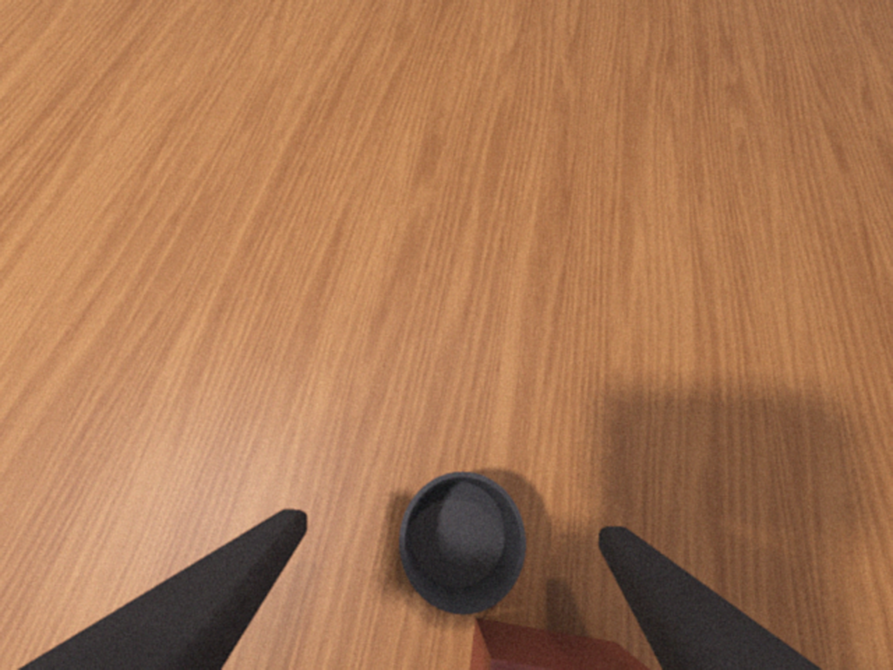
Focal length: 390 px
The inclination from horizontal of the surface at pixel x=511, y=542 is 86°.
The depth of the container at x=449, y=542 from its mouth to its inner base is 1.8 cm.
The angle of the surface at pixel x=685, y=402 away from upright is 90°.
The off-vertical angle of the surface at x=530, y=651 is 0°.
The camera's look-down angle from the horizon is 68°.
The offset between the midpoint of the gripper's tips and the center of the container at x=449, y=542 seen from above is 0.6 cm.
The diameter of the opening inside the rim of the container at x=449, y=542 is 3.3 cm.
